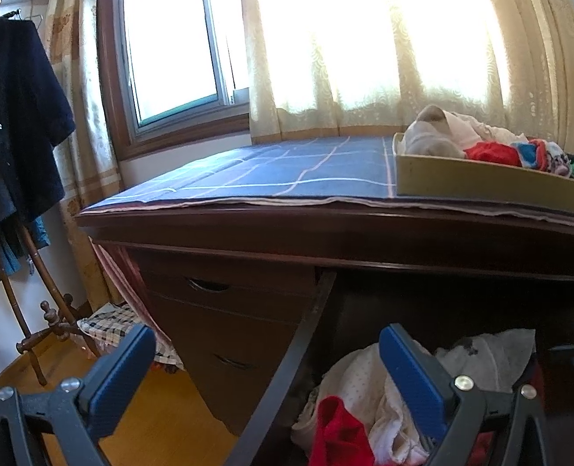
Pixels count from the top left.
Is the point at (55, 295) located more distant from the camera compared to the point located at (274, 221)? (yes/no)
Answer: yes
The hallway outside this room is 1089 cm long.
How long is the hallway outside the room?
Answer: The hallway is 1089 cm long.
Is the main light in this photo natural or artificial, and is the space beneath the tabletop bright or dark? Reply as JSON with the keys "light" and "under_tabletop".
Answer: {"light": "natural", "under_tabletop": "dark"}
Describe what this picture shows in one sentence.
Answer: Gripper fingers are in front of a dark wooden desk in a room with curtained windows, with piles of fabric both on top of the desk and underneath it.
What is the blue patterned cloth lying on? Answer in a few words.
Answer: On top of the wooden desk.
